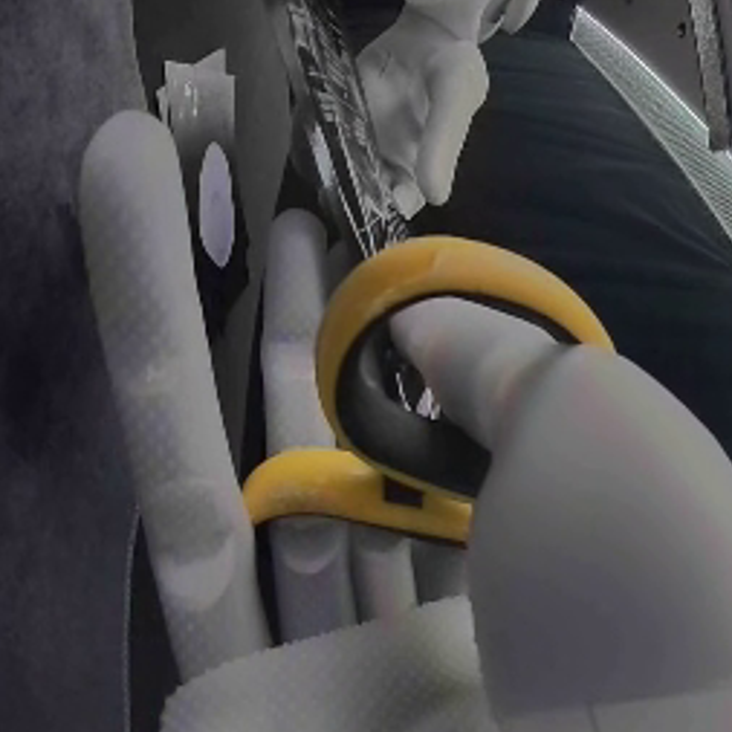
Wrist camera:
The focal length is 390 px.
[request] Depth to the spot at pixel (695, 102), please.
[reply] around 1141 mm
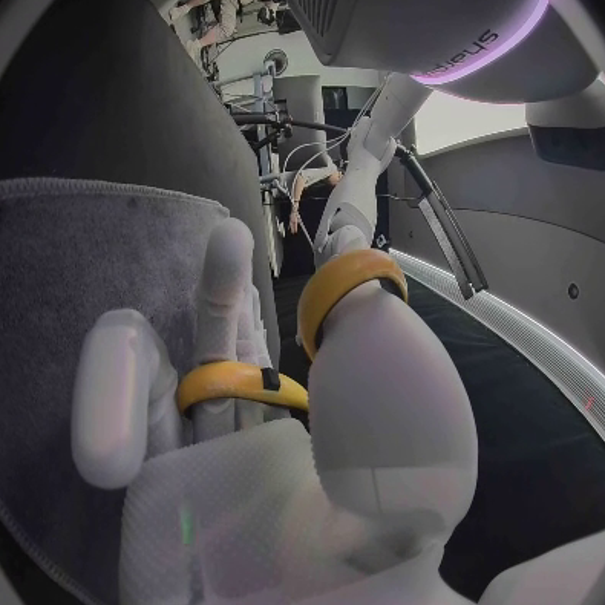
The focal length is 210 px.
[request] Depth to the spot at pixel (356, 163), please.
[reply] around 447 mm
